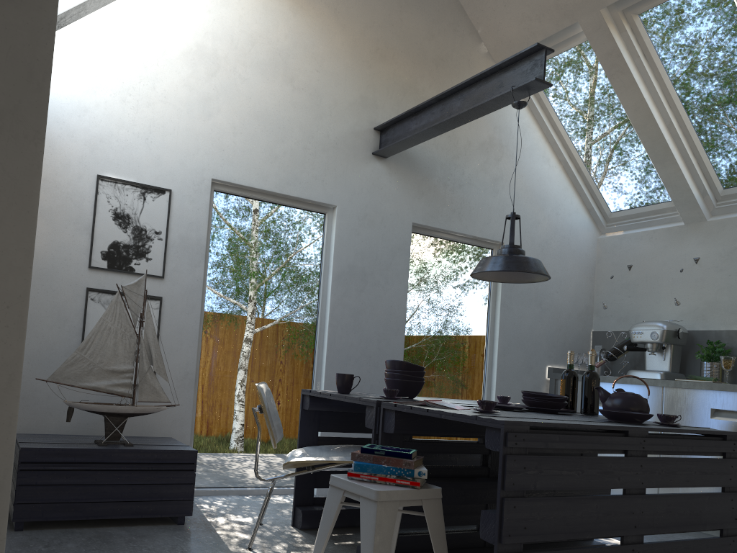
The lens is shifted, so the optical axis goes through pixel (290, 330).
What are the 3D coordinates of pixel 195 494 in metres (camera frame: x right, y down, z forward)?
(-0.65, 1.09, 4.20)

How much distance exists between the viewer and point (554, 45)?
5.02 m

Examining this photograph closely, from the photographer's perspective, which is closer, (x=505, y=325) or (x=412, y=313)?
(x=412, y=313)

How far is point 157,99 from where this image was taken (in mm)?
4073

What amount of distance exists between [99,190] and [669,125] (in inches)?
167

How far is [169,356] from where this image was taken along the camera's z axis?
13.4ft

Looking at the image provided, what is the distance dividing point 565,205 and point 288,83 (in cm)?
289

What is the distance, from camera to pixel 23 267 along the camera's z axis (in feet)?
6.69

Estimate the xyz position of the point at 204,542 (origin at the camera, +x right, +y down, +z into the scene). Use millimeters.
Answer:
(-443, 1066, 3163)

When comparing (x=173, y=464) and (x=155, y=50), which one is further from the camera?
(x=155, y=50)

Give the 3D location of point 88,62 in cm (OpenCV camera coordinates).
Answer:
(-123, -165, 388)

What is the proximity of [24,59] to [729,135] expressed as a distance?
16.1ft

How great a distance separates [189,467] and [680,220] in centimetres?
460

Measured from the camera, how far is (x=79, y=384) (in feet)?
11.1

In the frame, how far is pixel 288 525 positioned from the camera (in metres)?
3.63

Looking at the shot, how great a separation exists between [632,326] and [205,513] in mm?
3761

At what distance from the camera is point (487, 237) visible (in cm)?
533

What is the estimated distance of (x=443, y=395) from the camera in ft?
17.0

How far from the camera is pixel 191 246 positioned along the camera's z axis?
13.6ft

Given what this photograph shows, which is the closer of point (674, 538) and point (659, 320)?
point (674, 538)

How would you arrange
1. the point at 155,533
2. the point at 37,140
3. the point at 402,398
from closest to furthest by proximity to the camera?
the point at 37,140
the point at 155,533
the point at 402,398

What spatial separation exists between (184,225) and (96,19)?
4.44ft

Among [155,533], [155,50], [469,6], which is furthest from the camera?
[469,6]
